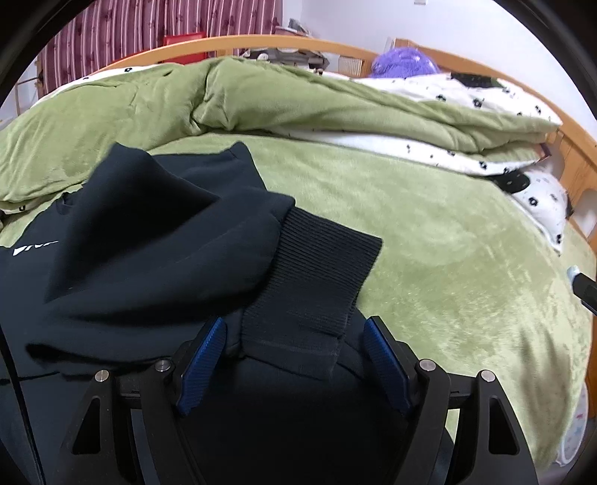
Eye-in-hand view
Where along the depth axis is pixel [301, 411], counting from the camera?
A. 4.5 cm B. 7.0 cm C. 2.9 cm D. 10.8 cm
D. 10.8 cm
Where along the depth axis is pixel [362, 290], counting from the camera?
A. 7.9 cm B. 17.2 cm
B. 17.2 cm
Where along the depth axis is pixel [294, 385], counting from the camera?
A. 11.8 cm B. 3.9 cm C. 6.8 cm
A. 11.8 cm
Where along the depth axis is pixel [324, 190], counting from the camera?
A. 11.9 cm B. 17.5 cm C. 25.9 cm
C. 25.9 cm
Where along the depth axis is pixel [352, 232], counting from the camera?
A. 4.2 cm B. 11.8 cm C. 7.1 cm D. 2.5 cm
B. 11.8 cm
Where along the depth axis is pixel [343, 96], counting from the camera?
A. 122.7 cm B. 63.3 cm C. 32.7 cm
C. 32.7 cm
